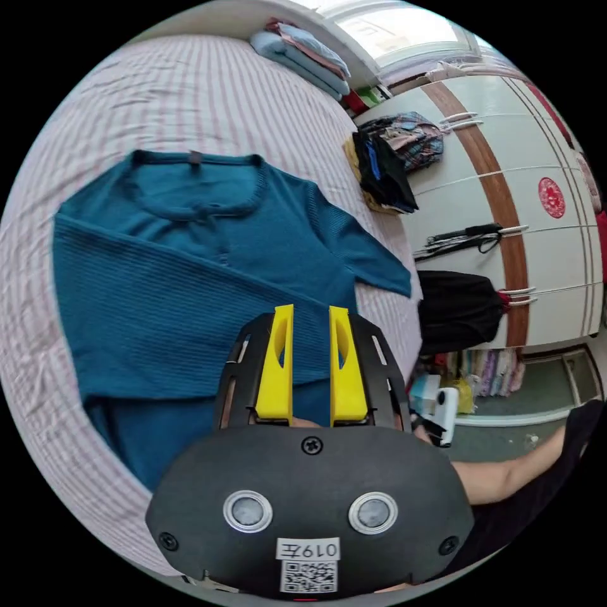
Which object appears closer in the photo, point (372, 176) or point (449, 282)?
point (372, 176)

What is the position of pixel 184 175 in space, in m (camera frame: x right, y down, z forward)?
(-0.194, -0.207, 0.192)

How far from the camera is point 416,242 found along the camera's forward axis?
4.628 ft

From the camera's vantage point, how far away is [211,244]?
228mm

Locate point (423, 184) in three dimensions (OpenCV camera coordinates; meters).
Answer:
(1.007, -1.065, 1.135)

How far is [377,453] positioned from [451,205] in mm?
1797

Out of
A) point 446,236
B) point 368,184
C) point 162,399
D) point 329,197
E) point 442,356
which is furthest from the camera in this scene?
point 442,356

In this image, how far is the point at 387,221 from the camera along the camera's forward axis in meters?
0.70

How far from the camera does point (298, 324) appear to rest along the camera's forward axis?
1.031 feet

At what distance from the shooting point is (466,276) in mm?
1109

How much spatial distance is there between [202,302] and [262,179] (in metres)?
0.26

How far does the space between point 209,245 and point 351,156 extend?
2.238ft

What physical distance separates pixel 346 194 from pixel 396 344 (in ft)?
1.83

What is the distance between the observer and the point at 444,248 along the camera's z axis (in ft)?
4.01

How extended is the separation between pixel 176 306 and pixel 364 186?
26.32 inches

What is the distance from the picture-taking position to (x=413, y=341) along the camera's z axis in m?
0.75

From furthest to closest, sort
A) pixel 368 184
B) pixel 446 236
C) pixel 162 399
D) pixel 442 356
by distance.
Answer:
pixel 442 356 > pixel 446 236 > pixel 368 184 > pixel 162 399

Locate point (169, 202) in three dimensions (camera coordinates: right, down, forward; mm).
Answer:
(-198, -151, 182)

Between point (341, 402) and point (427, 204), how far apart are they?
1.80 m

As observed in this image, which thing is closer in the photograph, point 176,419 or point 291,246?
point 176,419

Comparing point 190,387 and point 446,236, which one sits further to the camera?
point 446,236

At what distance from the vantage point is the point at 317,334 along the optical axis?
0.34 meters

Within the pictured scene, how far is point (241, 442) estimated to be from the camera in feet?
0.15
